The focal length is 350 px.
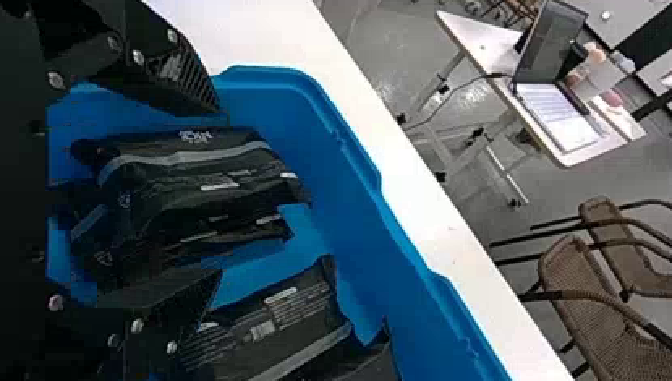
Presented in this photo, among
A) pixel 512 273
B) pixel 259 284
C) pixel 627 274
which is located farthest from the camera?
pixel 512 273

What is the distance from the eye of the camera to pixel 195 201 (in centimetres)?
19.7

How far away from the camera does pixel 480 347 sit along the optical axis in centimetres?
23.2

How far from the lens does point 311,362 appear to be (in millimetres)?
218

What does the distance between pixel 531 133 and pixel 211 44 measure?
828 mm

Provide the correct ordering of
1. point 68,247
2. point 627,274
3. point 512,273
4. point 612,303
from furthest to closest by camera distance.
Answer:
1. point 512,273
2. point 627,274
3. point 612,303
4. point 68,247

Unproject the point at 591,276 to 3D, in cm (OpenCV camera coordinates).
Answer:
(89.1, 29.9, 119.9)

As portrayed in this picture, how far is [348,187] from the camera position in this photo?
282 mm

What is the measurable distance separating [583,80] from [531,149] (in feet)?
0.938

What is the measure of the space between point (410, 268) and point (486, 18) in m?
4.593

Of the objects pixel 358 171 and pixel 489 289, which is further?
pixel 489 289

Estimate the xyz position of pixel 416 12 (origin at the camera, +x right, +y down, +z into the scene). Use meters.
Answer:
(0.707, -1.558, 3.037)

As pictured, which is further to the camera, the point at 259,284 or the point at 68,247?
the point at 259,284

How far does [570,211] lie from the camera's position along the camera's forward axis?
2434mm

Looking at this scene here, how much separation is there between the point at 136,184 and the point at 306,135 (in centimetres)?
14.7

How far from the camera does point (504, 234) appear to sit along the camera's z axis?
1.877 m

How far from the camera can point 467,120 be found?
2.410 metres

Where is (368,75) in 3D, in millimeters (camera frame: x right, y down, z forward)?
(191, -677, 2061)

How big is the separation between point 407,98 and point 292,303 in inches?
81.60

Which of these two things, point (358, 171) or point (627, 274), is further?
point (627, 274)

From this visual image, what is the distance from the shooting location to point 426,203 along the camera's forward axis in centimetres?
41.7

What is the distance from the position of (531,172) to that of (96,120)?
2711mm

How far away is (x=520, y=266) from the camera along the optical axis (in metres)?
1.785
